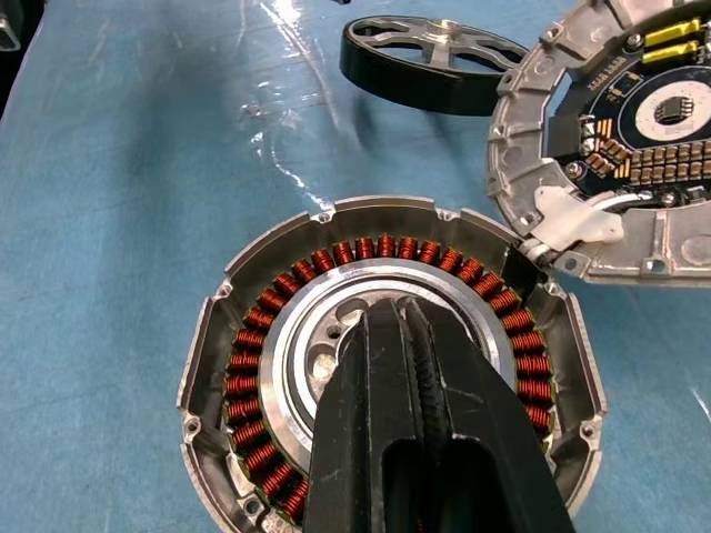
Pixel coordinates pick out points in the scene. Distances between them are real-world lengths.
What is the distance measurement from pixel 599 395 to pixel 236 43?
0.242 metres

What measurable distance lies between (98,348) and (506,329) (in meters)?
0.124

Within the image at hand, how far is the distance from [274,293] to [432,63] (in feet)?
0.350

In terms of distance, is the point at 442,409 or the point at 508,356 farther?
the point at 508,356

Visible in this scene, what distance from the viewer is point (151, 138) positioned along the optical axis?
202 mm

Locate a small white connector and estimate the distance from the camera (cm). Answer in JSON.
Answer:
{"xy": [577, 217], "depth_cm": 10.8}

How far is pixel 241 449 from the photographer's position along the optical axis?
0.329ft

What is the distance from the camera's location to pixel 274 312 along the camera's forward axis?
0.119m

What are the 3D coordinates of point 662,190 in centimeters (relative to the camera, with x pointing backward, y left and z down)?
(-10.3, -7.5, -1.9)

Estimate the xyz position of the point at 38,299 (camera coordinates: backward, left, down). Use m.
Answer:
(-0.156, 0.109, 0.010)

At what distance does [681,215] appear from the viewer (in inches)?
3.77

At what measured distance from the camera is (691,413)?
0.120m

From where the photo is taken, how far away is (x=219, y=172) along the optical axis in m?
0.185

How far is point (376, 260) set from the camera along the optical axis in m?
0.124

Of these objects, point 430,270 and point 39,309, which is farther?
point 39,309

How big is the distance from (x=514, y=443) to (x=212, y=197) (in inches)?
5.88

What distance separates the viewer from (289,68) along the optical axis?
0.225 metres
